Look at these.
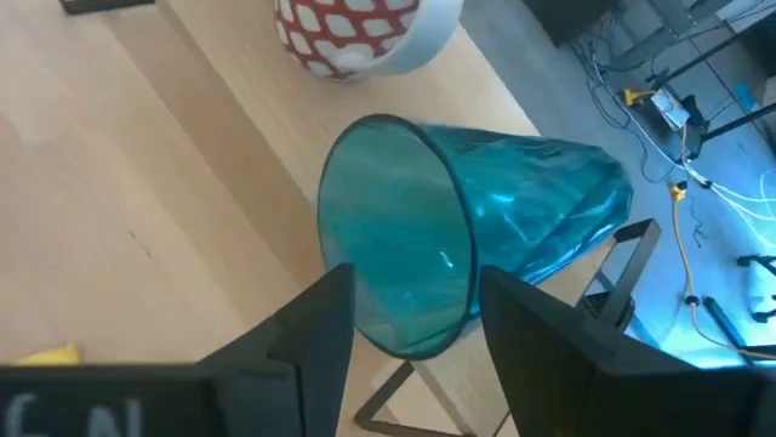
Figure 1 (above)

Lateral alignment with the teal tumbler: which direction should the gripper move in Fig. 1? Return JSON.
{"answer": "right"}
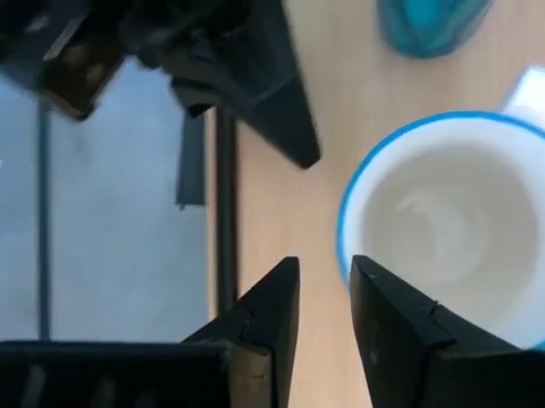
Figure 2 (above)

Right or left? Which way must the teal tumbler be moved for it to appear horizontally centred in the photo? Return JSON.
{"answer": "left"}
